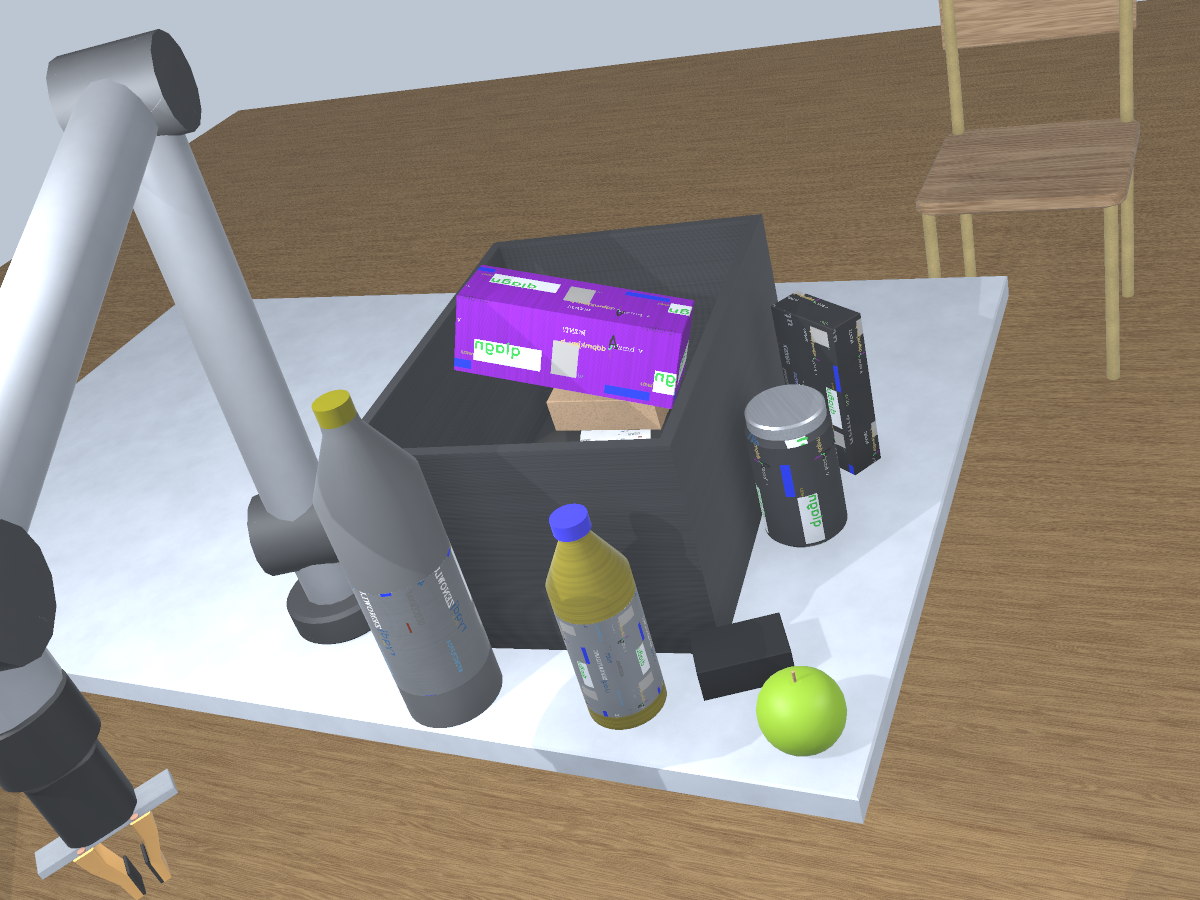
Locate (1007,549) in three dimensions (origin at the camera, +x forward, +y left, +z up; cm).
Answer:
(241.1, -80.6, -19.7)

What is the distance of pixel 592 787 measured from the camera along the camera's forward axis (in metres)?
2.167

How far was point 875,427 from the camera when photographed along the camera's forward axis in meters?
1.193

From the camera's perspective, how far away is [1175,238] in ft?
10.610

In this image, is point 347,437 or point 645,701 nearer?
point 347,437

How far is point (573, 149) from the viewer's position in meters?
4.958

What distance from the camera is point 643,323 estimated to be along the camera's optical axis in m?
1.064

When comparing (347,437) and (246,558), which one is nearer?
(347,437)

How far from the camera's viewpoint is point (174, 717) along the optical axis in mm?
2608

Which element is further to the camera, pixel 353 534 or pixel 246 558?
pixel 246 558

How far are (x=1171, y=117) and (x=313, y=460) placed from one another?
11.741ft

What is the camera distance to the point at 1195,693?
2019 mm

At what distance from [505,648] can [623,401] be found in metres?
0.252

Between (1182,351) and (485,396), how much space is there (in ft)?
6.973

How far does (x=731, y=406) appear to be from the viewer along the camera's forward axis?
1093mm

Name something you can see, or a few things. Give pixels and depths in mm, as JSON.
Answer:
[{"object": "bottle", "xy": [402, 568], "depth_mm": 956}]

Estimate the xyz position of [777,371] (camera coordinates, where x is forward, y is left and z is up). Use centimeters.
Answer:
(126.9, -18.5, 8.2)

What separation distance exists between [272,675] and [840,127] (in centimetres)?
376.4
